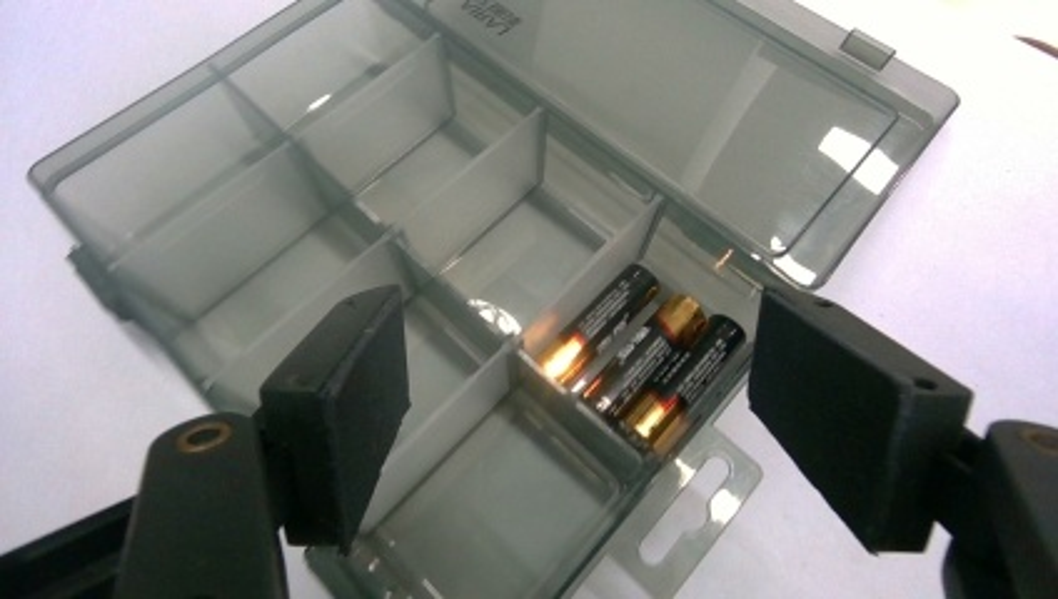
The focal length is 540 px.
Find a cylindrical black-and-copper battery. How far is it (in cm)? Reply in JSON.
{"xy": [667, 335], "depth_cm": 17.1}
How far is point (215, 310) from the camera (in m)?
0.188
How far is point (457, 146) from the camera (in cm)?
21.7
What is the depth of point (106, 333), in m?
0.187
